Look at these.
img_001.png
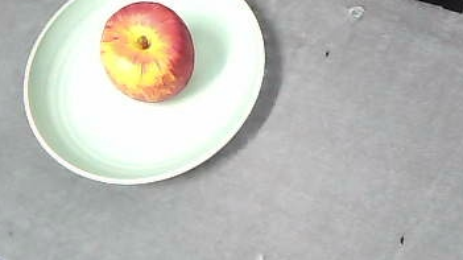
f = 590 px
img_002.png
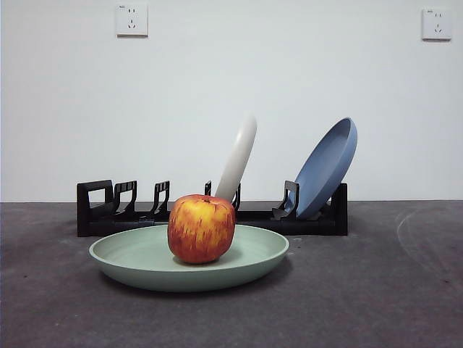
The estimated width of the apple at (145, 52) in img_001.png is 6.8 cm.
